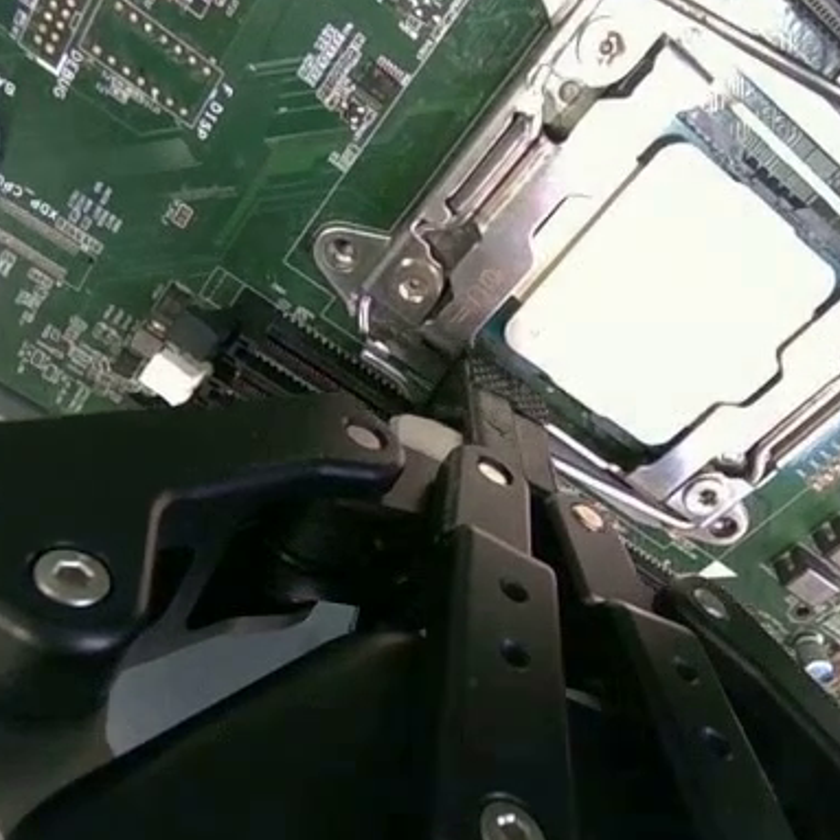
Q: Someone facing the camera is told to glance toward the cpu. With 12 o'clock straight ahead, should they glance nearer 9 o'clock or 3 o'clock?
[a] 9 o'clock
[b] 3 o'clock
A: a
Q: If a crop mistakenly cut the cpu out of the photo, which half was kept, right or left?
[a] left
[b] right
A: a
